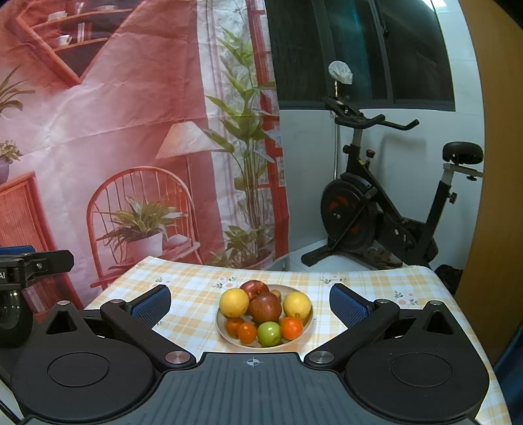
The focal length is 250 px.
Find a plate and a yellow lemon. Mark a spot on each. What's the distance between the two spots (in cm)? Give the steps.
Plate: at (220, 314), depth: about 48.5 cm
Yellow lemon: at (235, 300), depth: about 44.3 cm
Gap across the image: about 5.7 cm
Depth gap = 48.5 - 44.3 = 4.2 cm
Distance = sqrt(gap across the image^2 + depth gap^2) = sqrt(5.7^2 + 4.2^2) = 7.1 cm
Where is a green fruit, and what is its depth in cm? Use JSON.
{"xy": [269, 334], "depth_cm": 39.7}
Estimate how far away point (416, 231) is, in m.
1.001
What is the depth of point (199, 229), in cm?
97.3
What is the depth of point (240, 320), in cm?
44.9
